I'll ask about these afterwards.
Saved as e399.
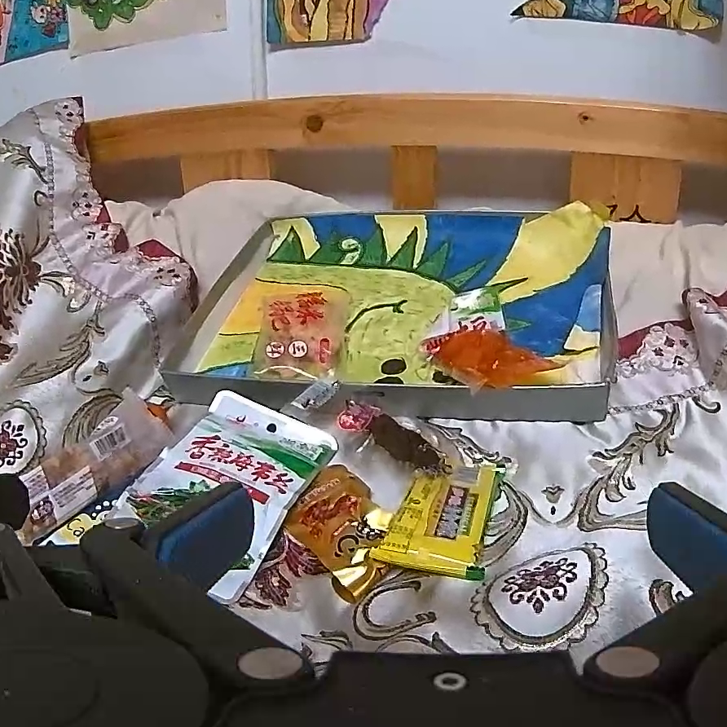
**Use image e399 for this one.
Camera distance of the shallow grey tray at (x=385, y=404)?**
approximately 16.8 inches

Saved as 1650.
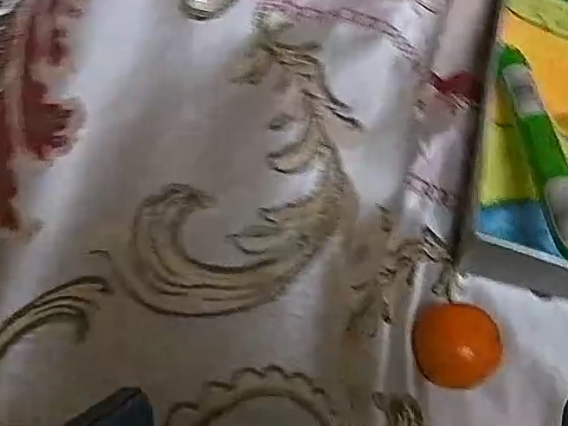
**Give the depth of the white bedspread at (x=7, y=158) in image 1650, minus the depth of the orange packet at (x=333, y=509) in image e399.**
-7.1 inches

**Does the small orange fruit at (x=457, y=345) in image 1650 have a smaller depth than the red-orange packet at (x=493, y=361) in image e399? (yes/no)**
yes

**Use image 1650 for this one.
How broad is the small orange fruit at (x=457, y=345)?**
approximately 1.4 inches

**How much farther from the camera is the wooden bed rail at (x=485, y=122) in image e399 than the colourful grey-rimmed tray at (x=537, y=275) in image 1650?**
12.8 inches

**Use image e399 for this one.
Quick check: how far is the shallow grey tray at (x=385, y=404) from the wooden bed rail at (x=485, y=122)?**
approximately 12.7 inches

